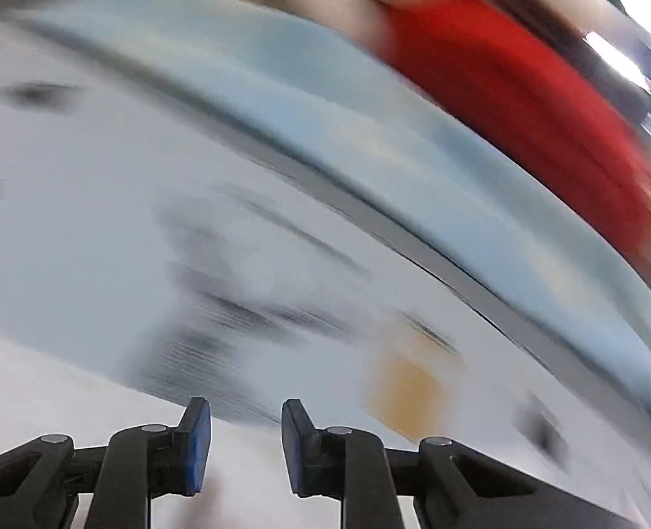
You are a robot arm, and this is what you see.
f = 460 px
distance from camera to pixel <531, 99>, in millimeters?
591

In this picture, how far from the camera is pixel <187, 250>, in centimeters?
32.7

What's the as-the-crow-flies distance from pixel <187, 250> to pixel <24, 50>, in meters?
0.351

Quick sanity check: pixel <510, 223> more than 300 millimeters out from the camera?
yes

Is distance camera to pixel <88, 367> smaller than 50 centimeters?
yes

